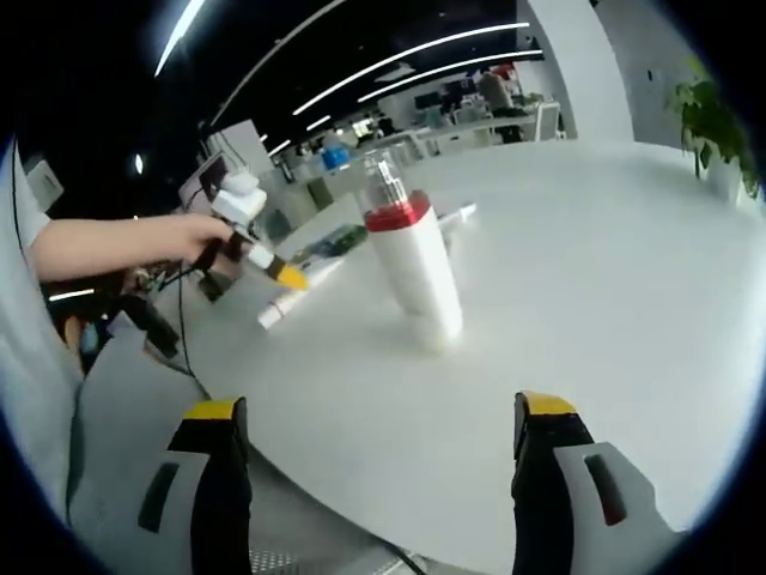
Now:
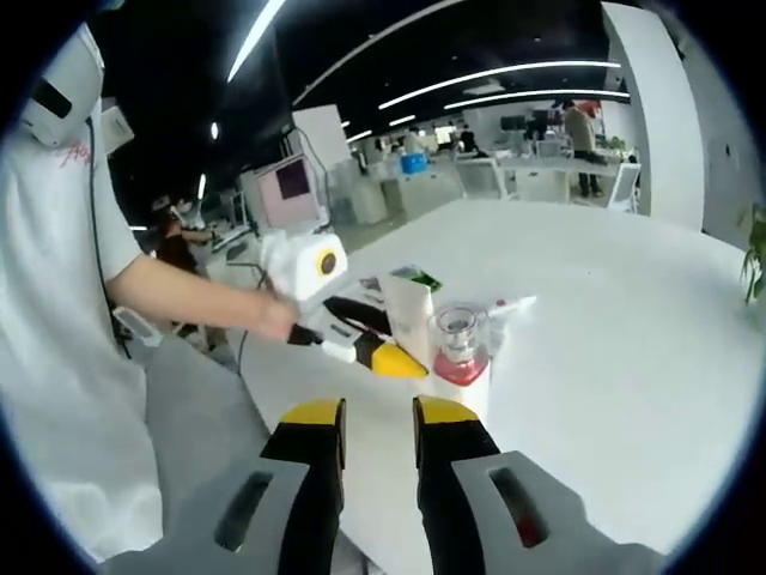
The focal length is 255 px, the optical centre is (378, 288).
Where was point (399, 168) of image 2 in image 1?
[322, 165]
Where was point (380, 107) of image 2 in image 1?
[294, 113]
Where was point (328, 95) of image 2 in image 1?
[242, 110]
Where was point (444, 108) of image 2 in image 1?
[358, 101]
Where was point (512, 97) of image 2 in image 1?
[424, 77]
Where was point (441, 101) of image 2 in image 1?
[354, 95]
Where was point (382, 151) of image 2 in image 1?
[303, 156]
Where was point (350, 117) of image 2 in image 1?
[267, 130]
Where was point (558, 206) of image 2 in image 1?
[484, 149]
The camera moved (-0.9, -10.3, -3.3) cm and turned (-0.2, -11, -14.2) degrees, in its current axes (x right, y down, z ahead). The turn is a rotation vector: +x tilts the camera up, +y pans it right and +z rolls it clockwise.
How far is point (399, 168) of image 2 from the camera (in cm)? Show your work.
Same point in image 1: (322, 165)
Lens distortion: too large to triangulate
Depth by eye ~ 319.2 cm
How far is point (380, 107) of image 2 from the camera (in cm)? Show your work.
Same point in image 1: (294, 113)
Lens distortion: too large to triangulate
Depth by eye ~ 485.9 cm
